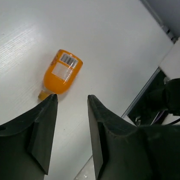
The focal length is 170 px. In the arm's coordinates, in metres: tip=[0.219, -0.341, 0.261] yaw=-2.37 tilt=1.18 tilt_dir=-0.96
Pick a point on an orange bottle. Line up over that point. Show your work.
Orange bottle: at (62, 72)
Where the gripper would land: (34, 113)
Offset right in the picture ≈ 0.042 m
Offset up in the picture ≈ 0.079 m
Picture right, in the arm's axes = (cos(yaw), sin(yaw)) = (cos(-2.37), sin(-2.37)) = (-0.717, -0.697)
Picture up, in the arm's axes = (-sin(yaw), cos(yaw)) = (0.697, -0.717)
Move = offset right * picture right + offset up * picture up = 0.042 * (-0.717, -0.697) + 0.079 * (0.697, -0.717) = (0.025, -0.086) m
Goal = tip + move = (0.219, -0.341) + (0.025, -0.086) = (0.244, -0.427) m
Length of the move = sqrt(0.025^2 + (-0.086)^2) = 0.090 m
Lined up already (within 0.02 m)? 0.090 >= 0.02, so no
